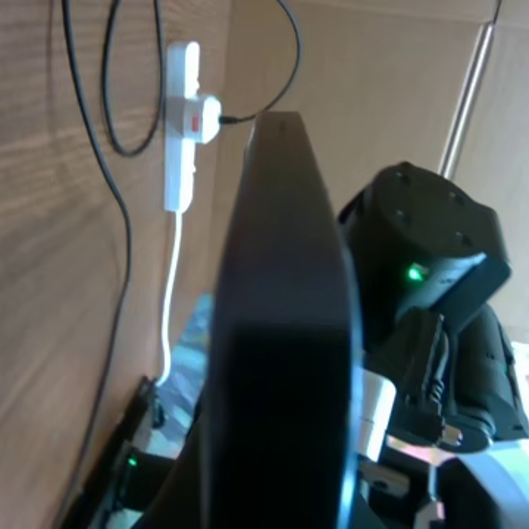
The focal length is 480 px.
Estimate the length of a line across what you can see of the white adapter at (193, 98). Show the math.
Real size ≈ 18.9 cm
Edges: (193, 41), (193, 190)
Apparent size = 190 - 41 = 149 px
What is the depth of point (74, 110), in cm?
35.0
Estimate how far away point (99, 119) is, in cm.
39.2
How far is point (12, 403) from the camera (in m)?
0.332
